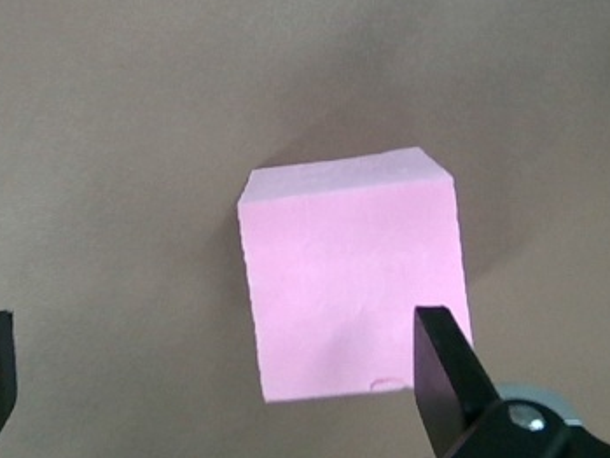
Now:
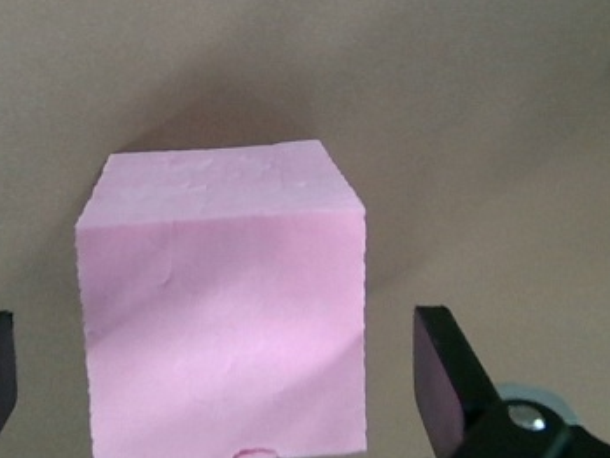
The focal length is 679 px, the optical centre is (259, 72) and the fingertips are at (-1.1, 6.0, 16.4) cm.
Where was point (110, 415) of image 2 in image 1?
[273, 351]
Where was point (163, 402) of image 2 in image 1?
[311, 341]
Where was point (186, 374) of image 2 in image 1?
[327, 317]
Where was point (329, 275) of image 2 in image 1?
[431, 231]
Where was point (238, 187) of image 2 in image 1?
[355, 176]
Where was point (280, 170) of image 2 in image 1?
[387, 165]
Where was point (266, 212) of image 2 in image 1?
[377, 186]
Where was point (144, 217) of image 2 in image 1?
[286, 196]
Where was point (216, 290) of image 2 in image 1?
[344, 248]
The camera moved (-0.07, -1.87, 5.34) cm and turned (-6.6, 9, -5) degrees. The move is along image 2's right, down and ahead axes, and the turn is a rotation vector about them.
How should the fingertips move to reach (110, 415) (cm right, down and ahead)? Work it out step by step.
In image 1: (273, 351)
Lens distortion: small
Corrected for the turn = (273, 351) rotated by (6.6, -9, 5) degrees = (147, 262)
Disparity in y = 262 - 415 = -153 px
Pixels from centre = 262 - 72 = 190 px
Depth = (focal length · move down - pixels from centre · move ahead) / disparity = (679 · (-1.87) - 190 · 5.34) / (-153) = (-1269.73 - 1014.6) / (-153) = -2284.33 / (-153) = 14.9 cm
Right of the camera = (x - centre x) · depth / focal length = (110 - 259) · 14.9 / 679 = -3.3 cm
Down from the camera = (y - centre y) · depth / focal length = (415 - 72) · 14.9 / 679 = 7.5 cm
From the fingertips = (right, down, depth) - fingertips = (-3.3, 7.5, 14.9) - (-1.1, 6.0, 16.4) = (-2.2, 1.5, -1.5) cm
Would the fingertips close on that exact spot? maybe
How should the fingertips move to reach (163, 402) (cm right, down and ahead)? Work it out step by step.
In image 1: (311, 341)
Lens distortion: small
Corrected for the turn = (311, 341) rotated by (6.6, -9, 5) degrees = (185, 253)
Disparity in y = 253 - 402 = -149 px
Pixels from centre = 253 - 72 = 181 px
Depth = (focal length · move down - pixels from centre · move ahead) / disparity = (679 · (-1.87) - 181 · 5.34) / (-149) = (-1269.73 - 966.54) / (-149) = -2236.27 / (-149) = 15.0 cm
Right of the camera = (x - centre x) · depth / focal length = (163 - 259) · 15.0 / 679 = -2.1 cm
Down from the camera = (y - centre y) · depth / focal length = (402 - 72) · 15.0 / 679 = 7.3 cm
From the fingertips = (right, down, depth) - fingertips = (-2.1, 7.3, 15.0) - (-1.1, 6.0, 16.4) = (-1.0, 1.3, -1.4) cm
Would the fingertips close on that exact spot? maybe
